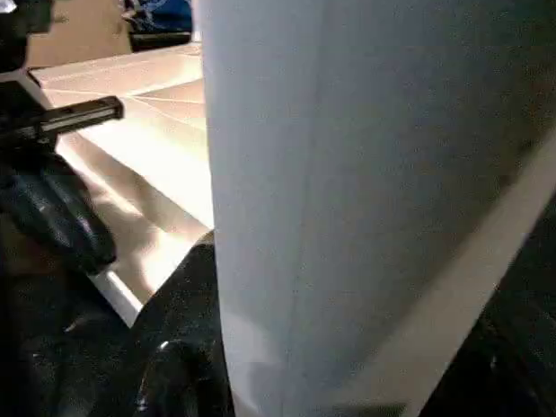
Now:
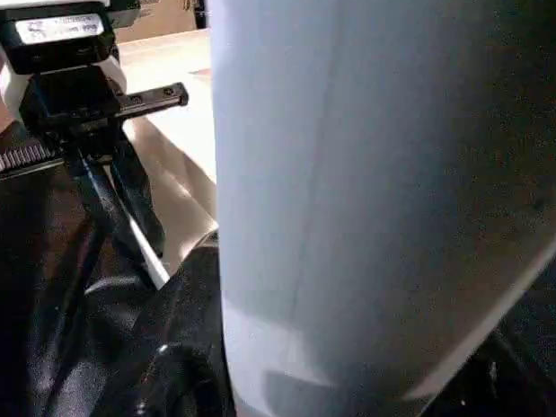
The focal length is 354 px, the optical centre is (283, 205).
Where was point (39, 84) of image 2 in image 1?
out of view
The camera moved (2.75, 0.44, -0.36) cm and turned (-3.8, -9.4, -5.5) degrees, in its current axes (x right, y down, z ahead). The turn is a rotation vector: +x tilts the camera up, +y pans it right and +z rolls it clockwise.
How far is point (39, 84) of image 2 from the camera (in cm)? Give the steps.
Match in image 1: out of view, so can't triangulate
Estimated depth ≈ 19.4 cm
